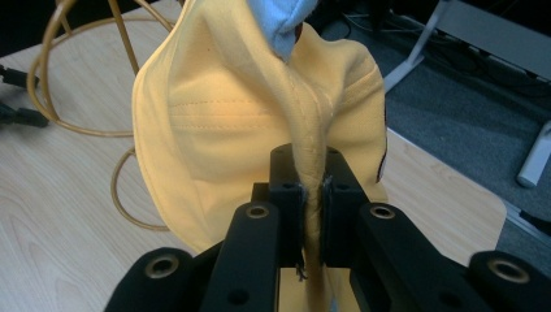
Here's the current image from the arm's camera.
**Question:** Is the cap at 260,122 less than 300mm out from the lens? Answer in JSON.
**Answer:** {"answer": true}

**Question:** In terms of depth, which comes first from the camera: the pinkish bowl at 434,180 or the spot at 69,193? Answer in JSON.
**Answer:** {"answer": null}

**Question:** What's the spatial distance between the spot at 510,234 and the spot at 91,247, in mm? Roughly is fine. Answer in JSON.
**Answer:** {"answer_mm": 1295}

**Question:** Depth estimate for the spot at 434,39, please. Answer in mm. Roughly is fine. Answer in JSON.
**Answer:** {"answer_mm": 1755}

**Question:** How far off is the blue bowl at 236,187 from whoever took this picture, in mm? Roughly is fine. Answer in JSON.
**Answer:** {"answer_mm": null}

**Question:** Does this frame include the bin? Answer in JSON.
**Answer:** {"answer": false}

